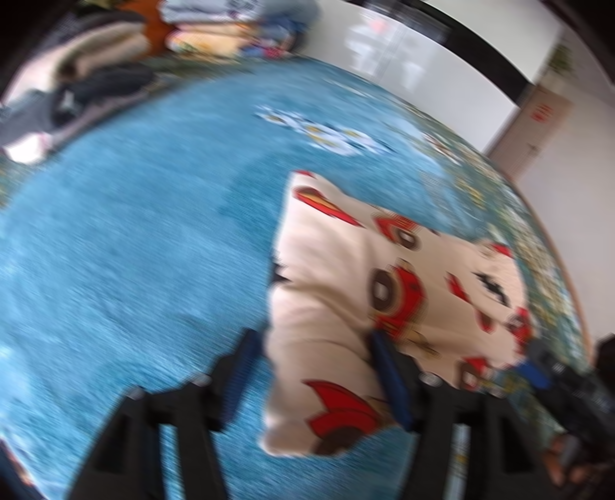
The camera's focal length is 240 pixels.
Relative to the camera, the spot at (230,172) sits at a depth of 0.200 m.
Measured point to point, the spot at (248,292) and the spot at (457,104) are 1.915 m apart.
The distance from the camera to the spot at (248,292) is 0.138 m.
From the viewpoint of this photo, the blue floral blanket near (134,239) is 0.130 m away.
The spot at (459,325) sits 0.130 m from the camera.
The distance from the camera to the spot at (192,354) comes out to 0.107 m.
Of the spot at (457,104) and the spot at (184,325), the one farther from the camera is the spot at (457,104).
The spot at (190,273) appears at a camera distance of 0.132 m.
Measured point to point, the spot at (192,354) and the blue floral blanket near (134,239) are 0.092 m apart.
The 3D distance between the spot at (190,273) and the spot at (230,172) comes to 0.116 m.
